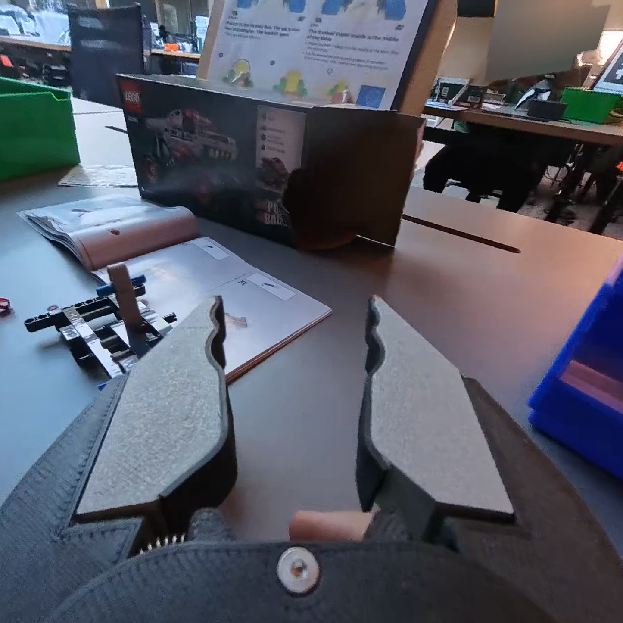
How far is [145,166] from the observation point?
1.517 feet

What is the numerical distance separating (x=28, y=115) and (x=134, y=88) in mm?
206

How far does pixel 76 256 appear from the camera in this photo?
0.347 meters

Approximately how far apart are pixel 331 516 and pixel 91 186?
561 mm

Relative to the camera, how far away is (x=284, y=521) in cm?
16.6

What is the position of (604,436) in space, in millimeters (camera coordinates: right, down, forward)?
(159, 70, 194)

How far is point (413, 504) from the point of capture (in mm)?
64

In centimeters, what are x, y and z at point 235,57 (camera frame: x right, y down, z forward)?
(-11.1, -35.8, 51.2)

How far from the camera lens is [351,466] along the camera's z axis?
19.5 centimetres

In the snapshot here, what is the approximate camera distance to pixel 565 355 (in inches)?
7.52

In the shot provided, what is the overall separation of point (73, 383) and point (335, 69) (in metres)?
0.468

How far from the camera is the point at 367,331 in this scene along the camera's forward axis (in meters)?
0.131

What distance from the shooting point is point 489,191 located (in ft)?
6.956

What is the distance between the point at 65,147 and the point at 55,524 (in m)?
0.674

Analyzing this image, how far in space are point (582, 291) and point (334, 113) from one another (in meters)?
0.330

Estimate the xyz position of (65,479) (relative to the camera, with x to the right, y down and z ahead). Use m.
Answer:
(-0.047, 0.032, 0.062)

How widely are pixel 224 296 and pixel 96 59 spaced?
1.862 metres

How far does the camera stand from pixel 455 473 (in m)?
0.067
